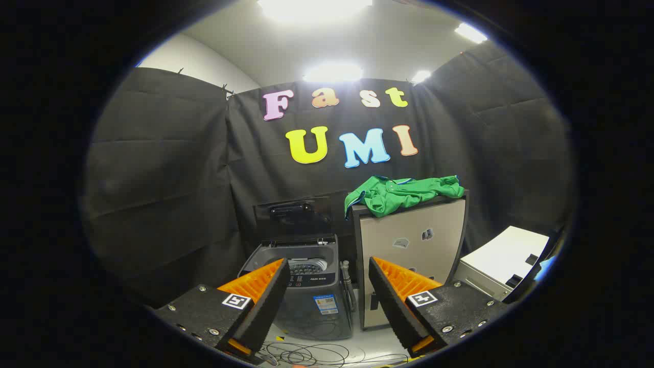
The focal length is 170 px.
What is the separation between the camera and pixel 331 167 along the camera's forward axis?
1247 millimetres

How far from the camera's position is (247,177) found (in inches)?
42.97

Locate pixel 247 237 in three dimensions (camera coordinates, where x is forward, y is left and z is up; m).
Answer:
(1.057, 0.597, -0.389)

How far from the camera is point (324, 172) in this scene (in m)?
1.245

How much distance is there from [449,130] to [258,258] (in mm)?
1595

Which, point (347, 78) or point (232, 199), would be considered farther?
point (347, 78)

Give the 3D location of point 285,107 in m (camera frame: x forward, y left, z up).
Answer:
(1.173, 0.363, 0.777)

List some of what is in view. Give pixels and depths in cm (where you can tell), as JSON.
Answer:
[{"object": "sticker", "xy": [326, 303], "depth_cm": 42.5}, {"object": "washing machine", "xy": [311, 286], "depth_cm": 40.9}, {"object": "pale cabinet", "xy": [409, 266]}, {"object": "square black-and-white marker tag", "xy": [236, 301], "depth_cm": 6.1}, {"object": "green shirt", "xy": [403, 193], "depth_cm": 41.6}]

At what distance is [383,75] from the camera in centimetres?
155.9

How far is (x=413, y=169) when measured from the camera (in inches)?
47.96

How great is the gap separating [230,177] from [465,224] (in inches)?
52.34

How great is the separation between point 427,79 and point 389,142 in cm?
92.9

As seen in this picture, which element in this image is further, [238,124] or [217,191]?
[238,124]

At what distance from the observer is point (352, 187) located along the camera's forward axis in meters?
1.235

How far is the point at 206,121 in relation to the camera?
2.518 ft

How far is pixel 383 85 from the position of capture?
123.6cm

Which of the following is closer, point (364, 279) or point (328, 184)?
point (364, 279)

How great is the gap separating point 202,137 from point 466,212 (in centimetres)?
133.2
